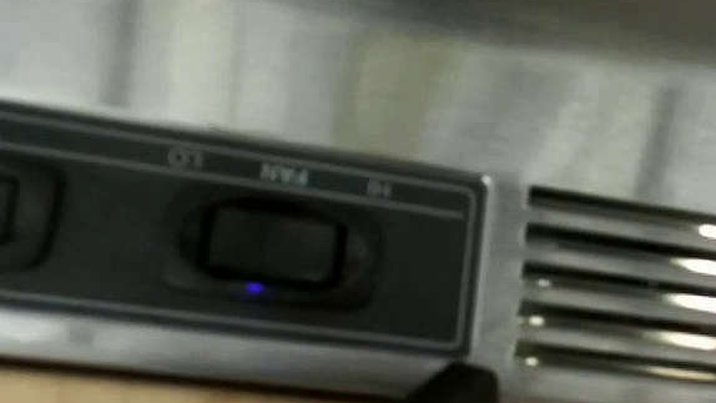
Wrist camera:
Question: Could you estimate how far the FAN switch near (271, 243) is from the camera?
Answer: The FAN switch near (271, 243) has a depth from the camera of 14.1 centimetres.

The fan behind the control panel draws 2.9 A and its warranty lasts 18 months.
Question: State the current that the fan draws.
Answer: The fan draws 2.9 A.

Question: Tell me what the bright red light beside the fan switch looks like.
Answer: The small light beside the fan switch is blue-violet, not red.

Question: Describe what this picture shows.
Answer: A blurry close-up shows a dark control panel in a metallic frame, with dark switches, upside-down lettering and a slotted vent on the right.

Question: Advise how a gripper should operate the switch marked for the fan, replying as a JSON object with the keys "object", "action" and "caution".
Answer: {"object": "fan switch", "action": "press gently on one end of the switch with a closed fingertip", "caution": "avoid hitting the panel or the neighbouring switch"}

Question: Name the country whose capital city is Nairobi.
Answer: Kenya

